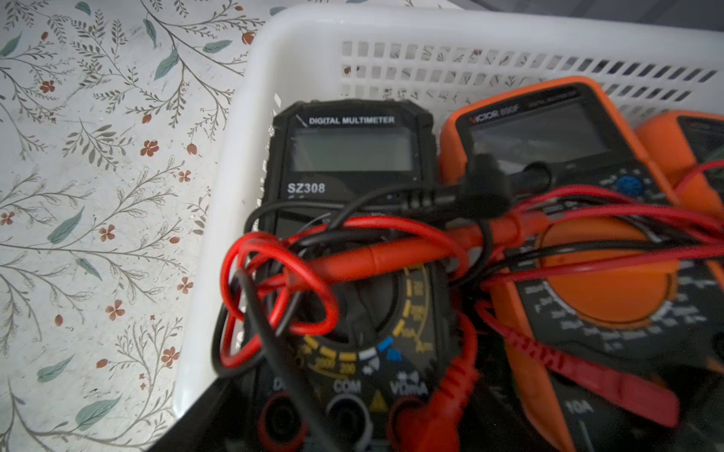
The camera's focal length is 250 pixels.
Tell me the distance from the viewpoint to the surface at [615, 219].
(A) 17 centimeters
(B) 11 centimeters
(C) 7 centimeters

B

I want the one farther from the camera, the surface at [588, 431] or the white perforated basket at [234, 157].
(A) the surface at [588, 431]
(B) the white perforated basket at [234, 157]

B

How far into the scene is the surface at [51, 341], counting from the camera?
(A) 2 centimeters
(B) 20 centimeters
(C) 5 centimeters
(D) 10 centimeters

B

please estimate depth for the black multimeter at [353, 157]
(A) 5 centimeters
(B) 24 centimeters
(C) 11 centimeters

C

